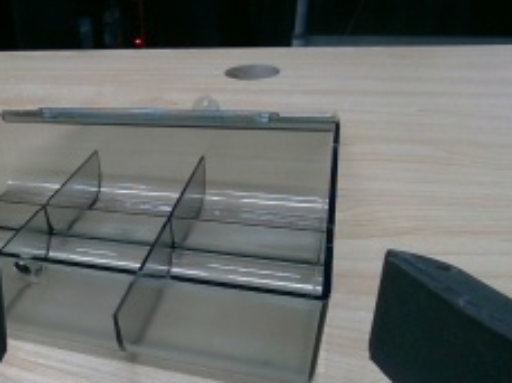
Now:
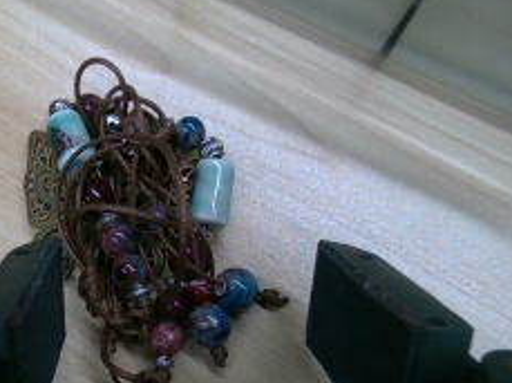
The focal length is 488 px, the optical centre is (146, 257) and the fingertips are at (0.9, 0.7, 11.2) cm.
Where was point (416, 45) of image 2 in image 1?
[152, 341]
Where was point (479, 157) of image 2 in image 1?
out of view
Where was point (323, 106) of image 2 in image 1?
out of view
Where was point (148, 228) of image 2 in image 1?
out of view
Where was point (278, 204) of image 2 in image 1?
out of view
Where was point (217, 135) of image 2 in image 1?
out of view
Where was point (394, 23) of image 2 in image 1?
[133, 330]
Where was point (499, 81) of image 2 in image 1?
[216, 352]
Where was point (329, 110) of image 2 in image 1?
out of view
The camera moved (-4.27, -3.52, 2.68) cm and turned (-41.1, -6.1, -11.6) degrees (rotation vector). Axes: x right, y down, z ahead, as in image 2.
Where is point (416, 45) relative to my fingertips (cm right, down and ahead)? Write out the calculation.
Same point in image 1: (152, 341)
Lens distortion: small
Without the rotation = (152, 341) rotated by (41.1, 6.1, 11.6) degrees = (232, -33)
Disparity in x = 232 - 416 = -184 px
Pixels from centre = 232 - 146 = 86 px
Depth = (focal length * move right - pixels from centre * move ahead) / disparity = (488 * (-4.27) - 86 * 2.68) / (-184) = (-2083.76 - 230.48) / (-184) = -2314.24 / (-184) = 12.6 cm
Right of the camera = (x - centre x) * depth / focal length = (416 - 146) * 12.6 / 488 = 7.0 cm
Down from the camera = (y - centre y) * depth / focal length = (45 - 257) * 12.6 / 488 = -5.5 cm
Offset = (right, down, depth) - fingertips = (7.0, -5.5, 12.6) - (0.9, 0.7, 11.2) = (6.1, -6.2, 1.4) cm
Between the fingers? no
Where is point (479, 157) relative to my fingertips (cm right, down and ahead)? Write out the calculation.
Same point in image 1: out of view, so can't triangulate
Estimated depth ≈ 12.0 cm
Right of the camera = (x - centre x) * depth / focal length = (479 - 146) * 12.0 / 488 = 8.2 cm
Down from the camera = (y - centre y) * depth / focal length = (157 - 257) * 12.0 / 488 = -2.5 cm
Offset = (right, down, depth) - fingertips = (8.2, -2.5, 12.0) - (0.9, 0.7, 11.2) = (7.3, -3.2, 0.8) cm
Between the fingers? no
